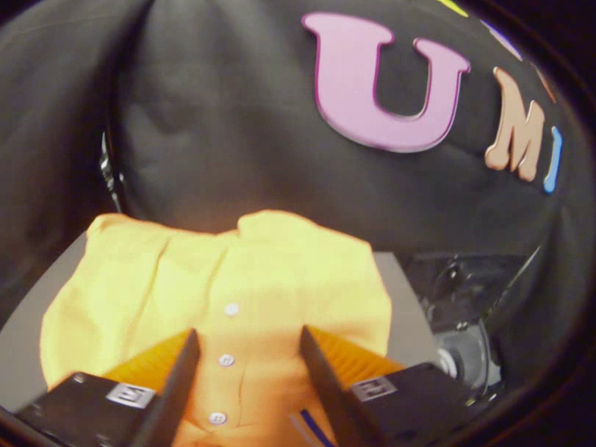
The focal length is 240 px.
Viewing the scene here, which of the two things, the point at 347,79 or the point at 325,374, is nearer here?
the point at 325,374

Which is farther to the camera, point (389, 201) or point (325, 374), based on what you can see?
point (389, 201)

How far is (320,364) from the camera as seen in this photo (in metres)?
0.097

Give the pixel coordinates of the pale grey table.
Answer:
(12, 370)

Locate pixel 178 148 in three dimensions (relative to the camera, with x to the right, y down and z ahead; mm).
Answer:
(-227, -173, 412)

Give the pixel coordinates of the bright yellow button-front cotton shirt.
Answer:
[217, 290]

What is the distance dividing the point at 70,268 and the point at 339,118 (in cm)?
51.6

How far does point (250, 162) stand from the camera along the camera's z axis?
0.447m

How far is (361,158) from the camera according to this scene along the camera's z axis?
45.1 cm

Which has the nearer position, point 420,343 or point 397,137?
point 420,343

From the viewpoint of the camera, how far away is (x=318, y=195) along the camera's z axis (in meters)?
0.493

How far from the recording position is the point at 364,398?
0.185 ft

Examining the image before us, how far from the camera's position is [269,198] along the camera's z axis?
0.493 metres

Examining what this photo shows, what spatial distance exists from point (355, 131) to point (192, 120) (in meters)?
0.305

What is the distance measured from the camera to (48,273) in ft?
0.613

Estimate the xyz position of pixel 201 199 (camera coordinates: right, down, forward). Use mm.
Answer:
(-203, -60, 482)

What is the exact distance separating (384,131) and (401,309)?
0.364 meters

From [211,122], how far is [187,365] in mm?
438

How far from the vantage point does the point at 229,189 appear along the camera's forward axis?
1.559ft
